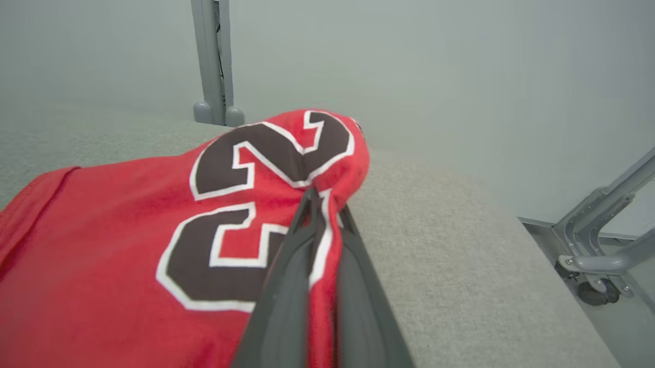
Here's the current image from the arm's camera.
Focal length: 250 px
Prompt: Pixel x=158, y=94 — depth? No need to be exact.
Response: Roughly 53 centimetres.

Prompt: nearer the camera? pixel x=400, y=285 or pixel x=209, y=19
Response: Pixel x=400, y=285.

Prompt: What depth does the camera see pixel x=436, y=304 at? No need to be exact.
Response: Roughly 16 centimetres.

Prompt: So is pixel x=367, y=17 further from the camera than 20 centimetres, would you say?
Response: Yep.

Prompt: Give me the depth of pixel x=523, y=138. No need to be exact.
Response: Roughly 56 centimetres.

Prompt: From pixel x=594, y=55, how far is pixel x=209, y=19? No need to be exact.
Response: Roughly 72 centimetres.

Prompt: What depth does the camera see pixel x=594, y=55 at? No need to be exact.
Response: Roughly 44 centimetres.

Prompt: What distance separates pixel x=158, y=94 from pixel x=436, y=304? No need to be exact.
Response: Roughly 63 centimetres.

